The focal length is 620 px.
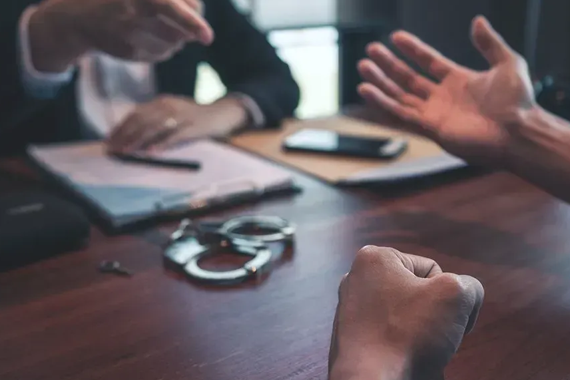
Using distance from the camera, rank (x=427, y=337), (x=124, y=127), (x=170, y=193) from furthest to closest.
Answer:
1. (x=124, y=127)
2. (x=170, y=193)
3. (x=427, y=337)

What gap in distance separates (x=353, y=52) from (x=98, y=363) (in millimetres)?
1762

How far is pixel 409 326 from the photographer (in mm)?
362

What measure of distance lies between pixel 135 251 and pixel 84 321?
0.14 metres

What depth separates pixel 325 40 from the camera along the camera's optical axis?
2941 mm

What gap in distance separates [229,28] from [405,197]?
0.83m

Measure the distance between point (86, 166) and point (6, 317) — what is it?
373 mm

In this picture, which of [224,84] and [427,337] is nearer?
[427,337]

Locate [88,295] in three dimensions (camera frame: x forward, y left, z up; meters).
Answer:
(0.53, 0.17, -0.09)

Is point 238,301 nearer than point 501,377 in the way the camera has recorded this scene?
No

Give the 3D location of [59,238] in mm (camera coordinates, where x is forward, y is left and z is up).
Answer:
(603, 219, -47)

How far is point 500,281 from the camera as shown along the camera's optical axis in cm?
55

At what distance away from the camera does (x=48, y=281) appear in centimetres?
56

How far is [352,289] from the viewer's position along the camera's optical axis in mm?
391

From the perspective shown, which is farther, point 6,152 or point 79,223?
point 6,152

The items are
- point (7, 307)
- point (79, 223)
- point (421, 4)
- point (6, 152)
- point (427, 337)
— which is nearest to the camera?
point (427, 337)

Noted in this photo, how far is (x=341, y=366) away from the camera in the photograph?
0.35 m

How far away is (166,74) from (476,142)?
2.87 ft

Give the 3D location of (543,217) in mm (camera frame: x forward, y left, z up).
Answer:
(702, -291, -31)

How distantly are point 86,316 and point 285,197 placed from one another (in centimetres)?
33

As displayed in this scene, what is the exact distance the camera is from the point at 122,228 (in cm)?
67

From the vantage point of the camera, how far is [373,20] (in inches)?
110

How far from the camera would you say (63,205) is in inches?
25.2
